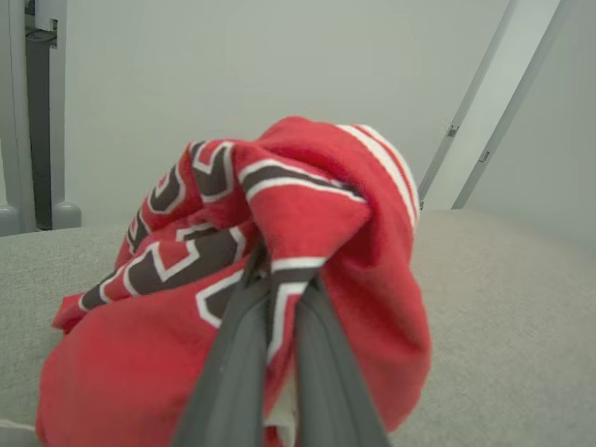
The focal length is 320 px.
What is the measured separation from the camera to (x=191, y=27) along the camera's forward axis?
0.47 m

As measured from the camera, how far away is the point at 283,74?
603mm

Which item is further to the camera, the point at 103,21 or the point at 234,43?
the point at 234,43

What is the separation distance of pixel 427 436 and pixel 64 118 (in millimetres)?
545

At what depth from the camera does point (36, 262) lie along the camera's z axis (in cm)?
23.3

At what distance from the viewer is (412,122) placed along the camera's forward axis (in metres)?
0.94

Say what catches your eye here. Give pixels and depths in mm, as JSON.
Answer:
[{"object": "seat cushion", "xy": [520, 317], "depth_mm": 312}]

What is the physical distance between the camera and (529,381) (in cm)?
23.5

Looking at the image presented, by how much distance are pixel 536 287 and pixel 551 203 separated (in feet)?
1.90

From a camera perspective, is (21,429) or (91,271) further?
(91,271)

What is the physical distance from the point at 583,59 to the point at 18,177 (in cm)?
117.6

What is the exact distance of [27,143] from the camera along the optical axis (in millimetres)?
415

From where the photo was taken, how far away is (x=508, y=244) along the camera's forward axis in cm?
50.5

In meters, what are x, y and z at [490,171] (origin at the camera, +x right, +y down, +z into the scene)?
(0.562, -0.152, 0.942)

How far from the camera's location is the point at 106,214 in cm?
53.5

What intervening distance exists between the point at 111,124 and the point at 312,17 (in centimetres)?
40.1

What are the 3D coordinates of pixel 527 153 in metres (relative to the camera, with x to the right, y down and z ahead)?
(0.616, -0.187, 0.862)
